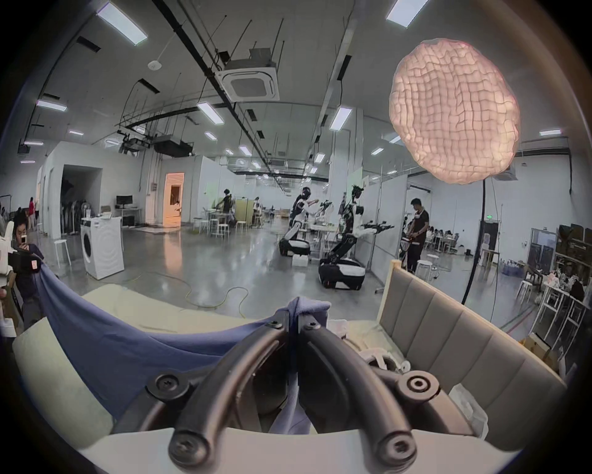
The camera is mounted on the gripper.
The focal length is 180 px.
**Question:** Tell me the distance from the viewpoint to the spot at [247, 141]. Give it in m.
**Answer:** 6.325 metres, roughly.

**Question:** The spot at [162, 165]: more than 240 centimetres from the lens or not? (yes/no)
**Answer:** Yes

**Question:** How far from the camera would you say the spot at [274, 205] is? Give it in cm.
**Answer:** Looks like 666.9 centimetres.

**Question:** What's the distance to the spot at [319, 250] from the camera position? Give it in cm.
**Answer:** Estimated at 425.3 centimetres.

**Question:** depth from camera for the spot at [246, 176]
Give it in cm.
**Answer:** Roughly 662.3 centimetres from the viewpoint.

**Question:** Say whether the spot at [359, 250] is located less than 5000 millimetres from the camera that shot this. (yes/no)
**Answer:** Yes

